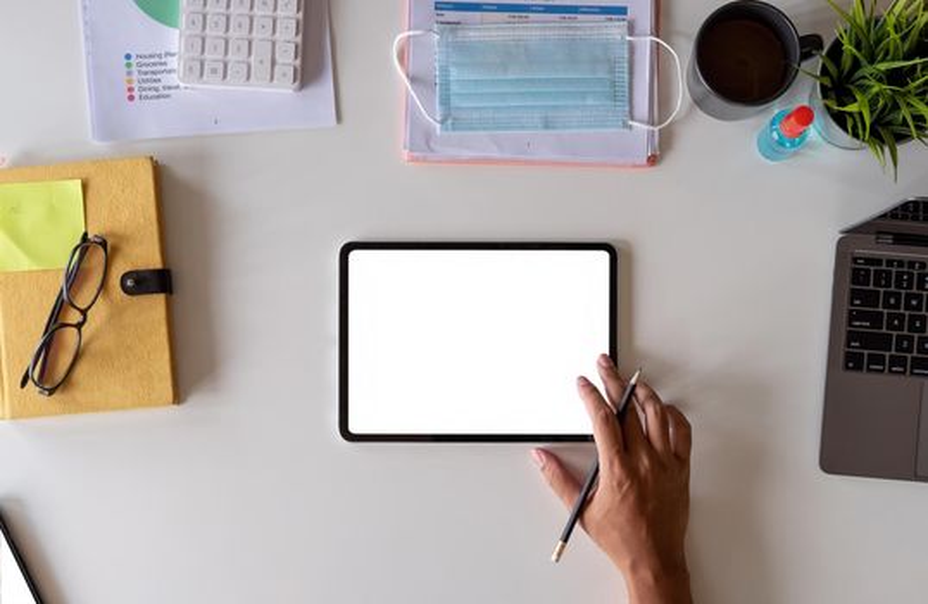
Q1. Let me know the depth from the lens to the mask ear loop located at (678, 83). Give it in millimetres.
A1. 897 millimetres

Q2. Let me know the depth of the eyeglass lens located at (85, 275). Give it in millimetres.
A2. 865 millimetres

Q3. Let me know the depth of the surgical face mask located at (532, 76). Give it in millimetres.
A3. 885 millimetres

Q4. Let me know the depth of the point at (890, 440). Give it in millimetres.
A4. 875 millimetres

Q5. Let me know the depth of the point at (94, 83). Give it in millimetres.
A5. 886 millimetres

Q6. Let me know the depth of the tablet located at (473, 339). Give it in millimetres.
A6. 877 millimetres

